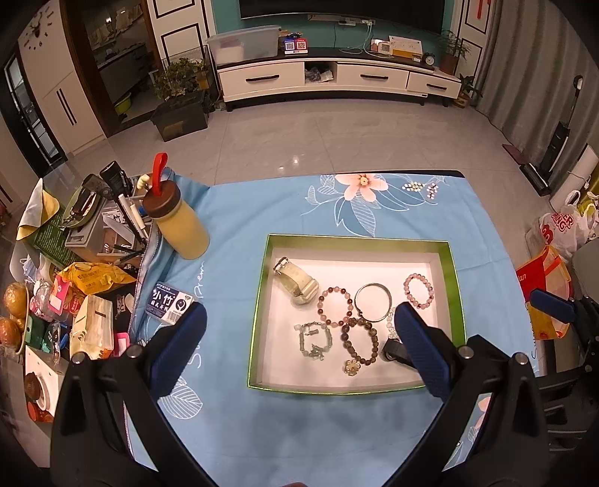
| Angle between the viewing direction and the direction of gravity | 30 degrees |
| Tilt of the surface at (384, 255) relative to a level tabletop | 89 degrees |
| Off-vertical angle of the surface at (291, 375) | 90 degrees |
